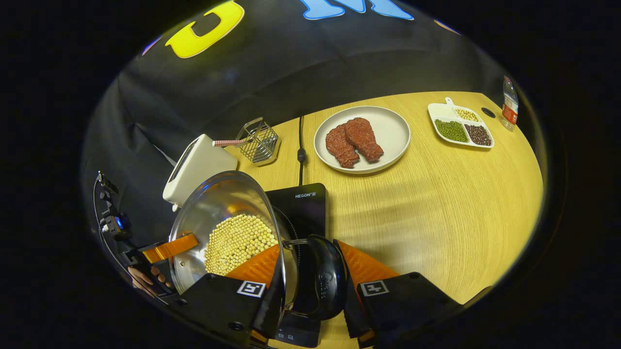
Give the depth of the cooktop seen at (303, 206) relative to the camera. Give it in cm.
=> 22.6
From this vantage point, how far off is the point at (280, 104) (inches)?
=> 18.0
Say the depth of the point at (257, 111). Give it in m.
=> 0.473
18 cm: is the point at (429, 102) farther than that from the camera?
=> Yes
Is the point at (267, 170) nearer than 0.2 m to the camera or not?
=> No
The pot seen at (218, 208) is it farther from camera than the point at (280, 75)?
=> No
